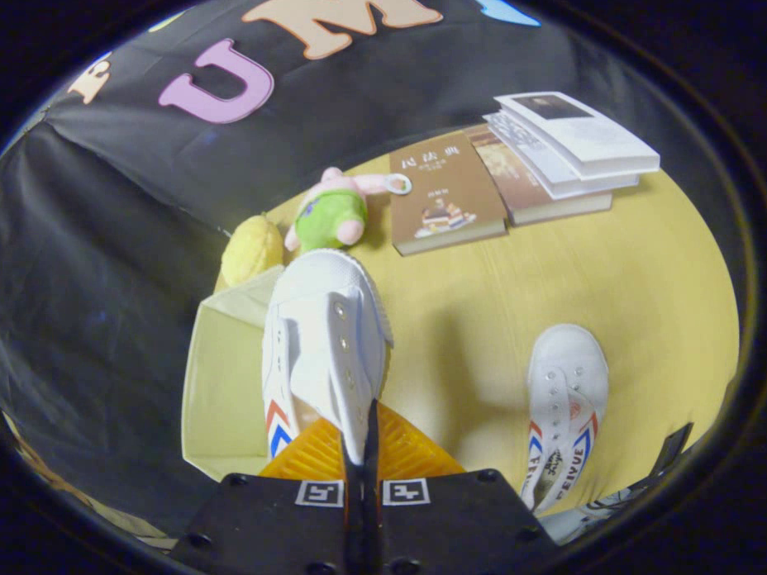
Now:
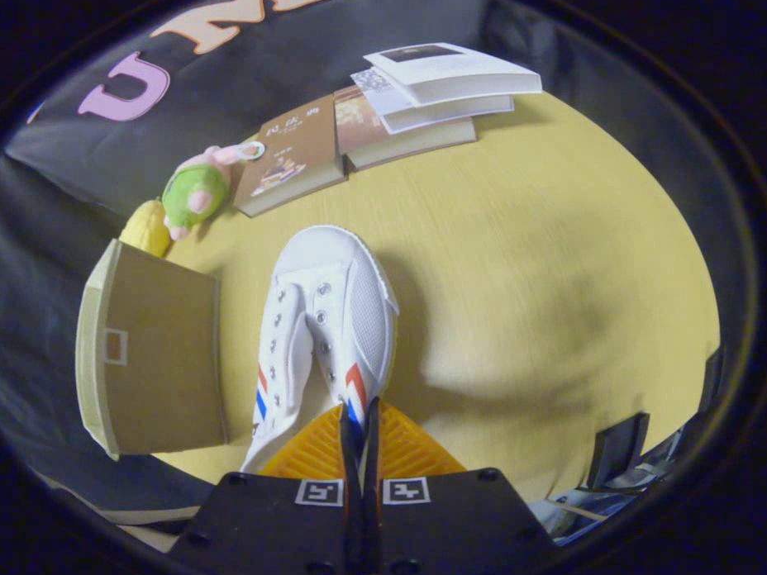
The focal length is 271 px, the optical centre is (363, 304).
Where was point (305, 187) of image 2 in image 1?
[468, 236]
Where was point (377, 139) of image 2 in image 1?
[540, 200]
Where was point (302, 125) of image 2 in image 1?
[446, 165]
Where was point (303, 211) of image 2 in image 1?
[468, 257]
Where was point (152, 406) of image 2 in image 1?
hidden
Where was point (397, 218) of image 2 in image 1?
[560, 278]
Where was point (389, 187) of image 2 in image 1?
[549, 248]
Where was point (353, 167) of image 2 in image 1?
[512, 222]
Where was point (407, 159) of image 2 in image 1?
[558, 221]
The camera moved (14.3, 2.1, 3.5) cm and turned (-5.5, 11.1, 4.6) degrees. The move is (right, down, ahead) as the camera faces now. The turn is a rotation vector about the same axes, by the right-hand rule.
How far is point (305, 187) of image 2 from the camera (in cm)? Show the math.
Match in image 1: (468, 236)
Lens distortion: too large to triangulate
Depth by eye ≈ 31.4 cm
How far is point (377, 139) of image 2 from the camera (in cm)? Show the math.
Match in image 1: (540, 200)
Lens distortion: too large to triangulate
Depth by eye ≈ 25.9 cm
